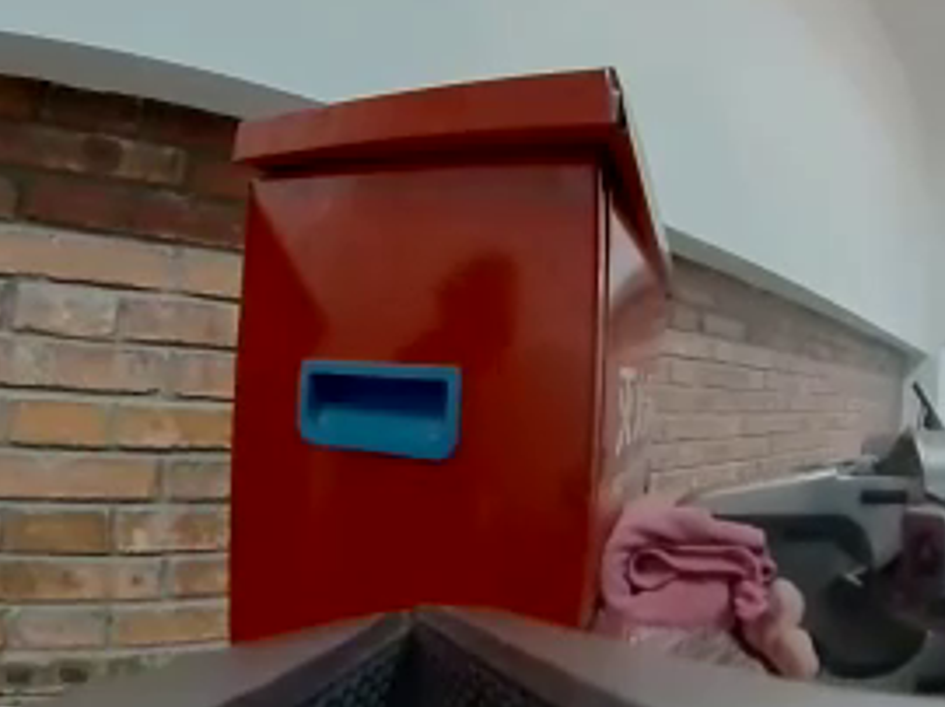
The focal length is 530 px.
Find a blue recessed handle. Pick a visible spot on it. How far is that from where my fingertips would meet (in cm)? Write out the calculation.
Where the fingertips would meet: pixel (443, 590), depth ≈ 11.0 cm
Blue recessed handle: pixel (400, 411), depth ≈ 21.8 cm
Forward = object depth - fingertip depth = 21.8 - 11.0 = 10.8 cm
Right of the fingertips ≈ -1.1 cm
Down from the fingertips ≈ -2.7 cm
Total distance = sqrt(forward^2 + right^2 + down^2) = sqrt(10.8^2 + (-1.1)^2 + (-2.7)^2) = 11.2 cm
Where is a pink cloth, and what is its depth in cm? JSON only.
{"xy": [673, 568], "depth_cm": 20.4}
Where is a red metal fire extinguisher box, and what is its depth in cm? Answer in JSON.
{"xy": [456, 267], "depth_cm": 20.7}
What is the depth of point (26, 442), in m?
0.484
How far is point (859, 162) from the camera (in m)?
1.399
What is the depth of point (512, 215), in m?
0.197
